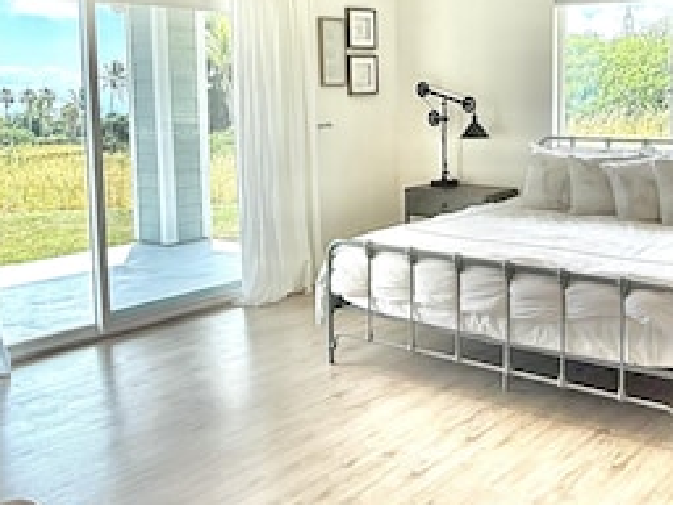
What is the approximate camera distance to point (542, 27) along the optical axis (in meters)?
5.35

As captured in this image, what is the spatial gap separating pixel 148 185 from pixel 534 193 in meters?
2.32

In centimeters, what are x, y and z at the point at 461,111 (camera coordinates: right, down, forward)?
(94, -105, 595)

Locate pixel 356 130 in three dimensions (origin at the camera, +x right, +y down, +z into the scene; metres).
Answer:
(0.17, -0.92, 6.09)

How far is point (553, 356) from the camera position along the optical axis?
3645mm

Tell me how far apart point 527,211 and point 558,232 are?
2.36 feet

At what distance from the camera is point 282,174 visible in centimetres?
550

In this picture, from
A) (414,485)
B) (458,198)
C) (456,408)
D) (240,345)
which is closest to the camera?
(414,485)

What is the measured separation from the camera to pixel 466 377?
396 centimetres

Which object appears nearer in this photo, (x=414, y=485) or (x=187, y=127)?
(x=414, y=485)

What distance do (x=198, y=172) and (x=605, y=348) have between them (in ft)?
10.3

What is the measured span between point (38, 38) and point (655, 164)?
3380 mm

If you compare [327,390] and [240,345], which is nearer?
[327,390]

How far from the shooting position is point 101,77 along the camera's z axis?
480 centimetres

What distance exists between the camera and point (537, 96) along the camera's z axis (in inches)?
216

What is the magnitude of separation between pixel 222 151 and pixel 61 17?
4.14 feet

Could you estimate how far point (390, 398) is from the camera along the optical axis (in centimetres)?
379

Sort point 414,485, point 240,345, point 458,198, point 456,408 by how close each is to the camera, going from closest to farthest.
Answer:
point 414,485, point 456,408, point 240,345, point 458,198

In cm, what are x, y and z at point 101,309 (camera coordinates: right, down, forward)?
(-125, 28, 505)

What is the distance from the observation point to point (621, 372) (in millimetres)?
3125

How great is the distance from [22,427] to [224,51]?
2532 mm

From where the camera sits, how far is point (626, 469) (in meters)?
2.93
